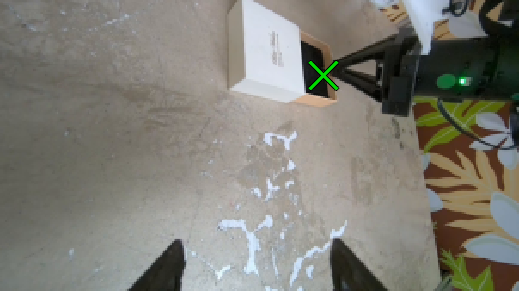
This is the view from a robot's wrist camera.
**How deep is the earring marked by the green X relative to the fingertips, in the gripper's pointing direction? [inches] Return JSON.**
{"value_in": 10.1}

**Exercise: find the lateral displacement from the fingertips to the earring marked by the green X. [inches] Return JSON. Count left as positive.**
{"left_in": -3.8}

